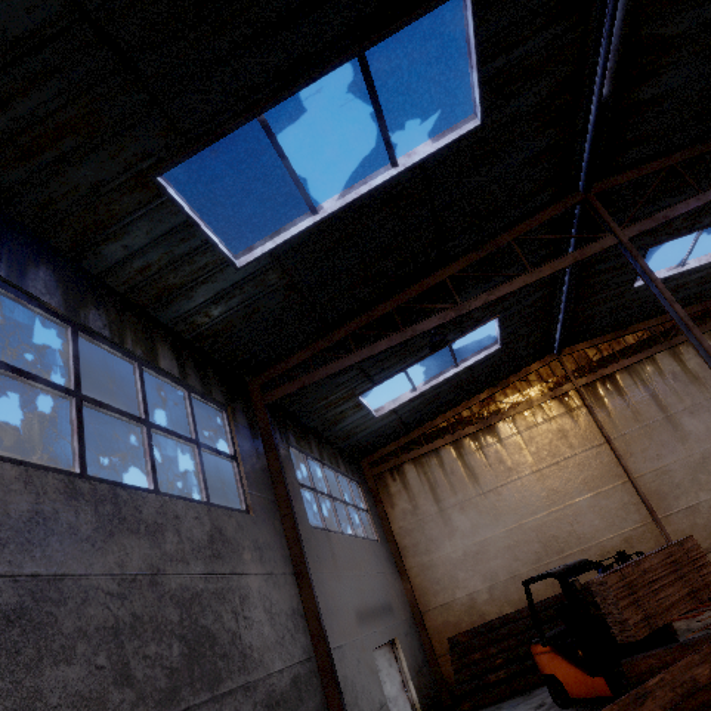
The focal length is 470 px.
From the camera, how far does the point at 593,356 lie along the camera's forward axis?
16.0 metres

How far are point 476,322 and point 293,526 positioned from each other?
277 inches

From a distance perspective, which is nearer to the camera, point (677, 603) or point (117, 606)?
point (117, 606)

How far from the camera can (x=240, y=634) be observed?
6046 mm

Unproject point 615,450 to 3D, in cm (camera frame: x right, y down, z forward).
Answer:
(834, 305, 1447)

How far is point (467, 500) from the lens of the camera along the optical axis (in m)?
15.5

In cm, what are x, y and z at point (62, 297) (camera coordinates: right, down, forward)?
(-348, -67, 595)

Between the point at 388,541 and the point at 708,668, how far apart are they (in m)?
12.3

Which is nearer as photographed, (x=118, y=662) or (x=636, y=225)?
(x=118, y=662)

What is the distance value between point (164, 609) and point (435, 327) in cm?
656

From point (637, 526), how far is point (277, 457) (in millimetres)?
11463

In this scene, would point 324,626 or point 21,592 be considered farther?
point 324,626

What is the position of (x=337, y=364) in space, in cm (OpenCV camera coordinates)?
(-34, 21, 976)

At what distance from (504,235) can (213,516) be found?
300 inches

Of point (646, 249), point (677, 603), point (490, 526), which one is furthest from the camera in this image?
point (490, 526)

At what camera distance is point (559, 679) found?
8670mm

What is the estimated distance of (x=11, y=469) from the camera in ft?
13.9

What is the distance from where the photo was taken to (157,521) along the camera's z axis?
5.63m

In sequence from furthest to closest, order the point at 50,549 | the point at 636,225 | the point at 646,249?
the point at 646,249 → the point at 636,225 → the point at 50,549

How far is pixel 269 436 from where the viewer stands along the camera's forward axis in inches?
376

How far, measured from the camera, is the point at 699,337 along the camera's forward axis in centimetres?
765

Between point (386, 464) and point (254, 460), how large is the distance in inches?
342

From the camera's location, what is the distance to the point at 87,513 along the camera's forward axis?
4.76m
